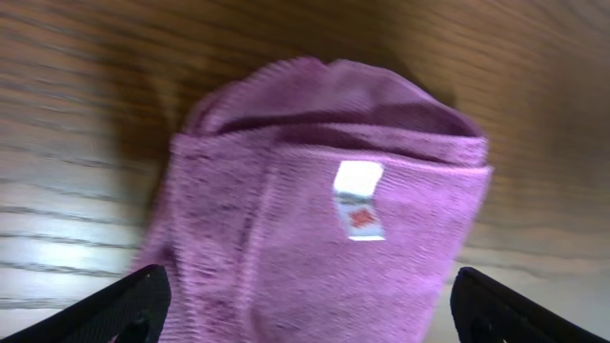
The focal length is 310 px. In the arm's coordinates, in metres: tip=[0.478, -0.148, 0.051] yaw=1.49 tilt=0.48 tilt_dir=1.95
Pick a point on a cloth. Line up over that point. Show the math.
Cloth: pixel (276, 281)
Going straight down, the gripper lands at: (265, 231)
Offset right in the picture ~ 0.006 m
Offset up in the picture ~ -0.027 m
Picture right, in the arm's axes = (cos(yaw), sin(yaw)) = (cos(1.49), sin(1.49)) = (0.081, 0.997)
Picture up, in the arm's axes = (-sin(yaw), cos(yaw)) = (-0.997, 0.081)
Move = offset right * picture right + offset up * picture up = 0.006 * (0.081, 0.997) + (-0.027) * (-0.997, 0.081) = (0.027, 0.004) m
Target = tip + move = (0.478, -0.148) + (0.027, 0.004) = (0.505, -0.144) m
Length of the move = sqrt(0.027**2 + 0.004**2) = 0.027 m
Lined up already (within 0.02 m)? 0.027 >= 0.02, so no
